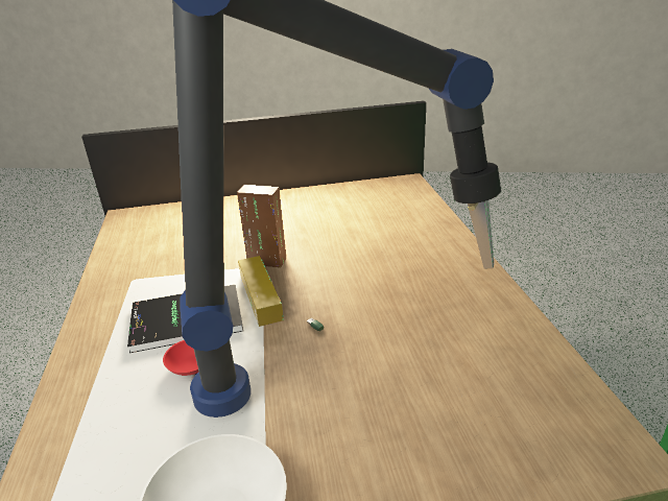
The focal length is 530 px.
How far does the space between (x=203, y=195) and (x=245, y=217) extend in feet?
1.555

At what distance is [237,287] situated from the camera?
1.096 metres

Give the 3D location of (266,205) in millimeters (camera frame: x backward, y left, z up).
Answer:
(-1084, 137, 93)

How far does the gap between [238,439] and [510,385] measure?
1.390 feet

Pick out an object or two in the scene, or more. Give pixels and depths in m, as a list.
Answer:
- box (262, 223): 1.110 m

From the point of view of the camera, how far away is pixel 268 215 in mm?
1096

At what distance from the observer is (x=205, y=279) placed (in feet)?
2.282

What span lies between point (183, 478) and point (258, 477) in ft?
0.320

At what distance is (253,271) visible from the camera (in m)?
1.070

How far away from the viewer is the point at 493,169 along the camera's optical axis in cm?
78.1

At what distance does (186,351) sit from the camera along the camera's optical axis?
3.013 ft

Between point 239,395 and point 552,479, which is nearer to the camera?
point 552,479

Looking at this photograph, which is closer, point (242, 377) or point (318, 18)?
point (318, 18)

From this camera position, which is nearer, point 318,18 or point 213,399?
point 318,18

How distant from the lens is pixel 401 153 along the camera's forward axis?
60.33 inches

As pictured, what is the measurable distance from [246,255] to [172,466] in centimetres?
54.6

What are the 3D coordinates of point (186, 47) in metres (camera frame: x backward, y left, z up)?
(-0.560, 0.156, 0.214)

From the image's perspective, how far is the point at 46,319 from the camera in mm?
2280
